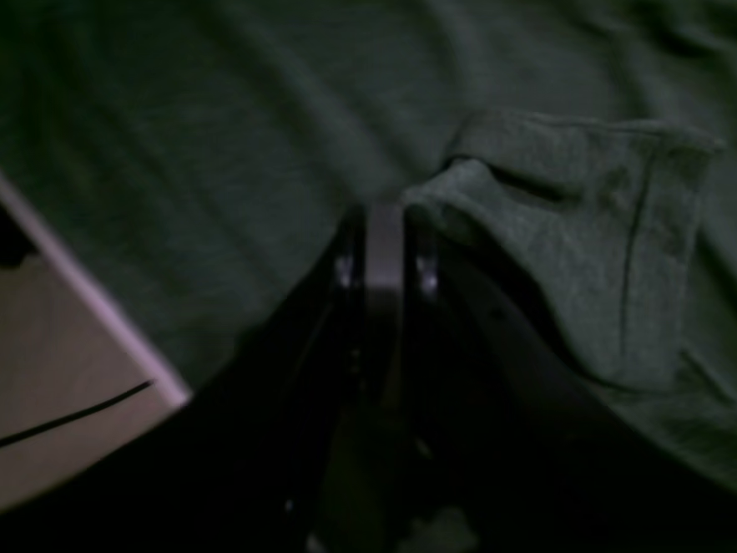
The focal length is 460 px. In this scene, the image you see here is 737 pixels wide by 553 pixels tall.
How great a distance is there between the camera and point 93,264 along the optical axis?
0.217m

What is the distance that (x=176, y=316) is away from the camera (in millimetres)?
208

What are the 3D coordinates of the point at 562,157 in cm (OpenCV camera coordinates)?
(7.2, -4.4, 16.5)

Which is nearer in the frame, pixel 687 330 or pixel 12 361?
pixel 687 330

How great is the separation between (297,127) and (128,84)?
8.6 centimetres

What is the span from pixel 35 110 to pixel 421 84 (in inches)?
7.32

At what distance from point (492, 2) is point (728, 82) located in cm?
10.1

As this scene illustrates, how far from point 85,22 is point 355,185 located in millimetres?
157

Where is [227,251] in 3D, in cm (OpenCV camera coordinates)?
(-6.2, -1.1, 20.6)

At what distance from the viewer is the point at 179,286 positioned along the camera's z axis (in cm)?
20.8

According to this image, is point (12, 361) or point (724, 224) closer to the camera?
point (724, 224)

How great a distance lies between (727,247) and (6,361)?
4.304ft

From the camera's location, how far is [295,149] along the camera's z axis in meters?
0.204

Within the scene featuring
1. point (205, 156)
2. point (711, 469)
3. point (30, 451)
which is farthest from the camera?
point (30, 451)

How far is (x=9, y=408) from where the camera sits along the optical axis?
1052 millimetres

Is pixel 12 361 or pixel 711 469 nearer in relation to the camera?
pixel 711 469

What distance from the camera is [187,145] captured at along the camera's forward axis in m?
0.214

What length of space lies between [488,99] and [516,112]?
0.046 ft

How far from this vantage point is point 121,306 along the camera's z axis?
0.214 m

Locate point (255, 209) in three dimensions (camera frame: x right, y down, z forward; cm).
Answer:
(-4.9, -3.0, 20.5)

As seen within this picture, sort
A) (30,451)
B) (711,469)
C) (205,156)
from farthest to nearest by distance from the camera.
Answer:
(30,451), (205,156), (711,469)

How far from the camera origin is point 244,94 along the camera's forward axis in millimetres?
210

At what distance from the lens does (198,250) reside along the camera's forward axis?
208mm
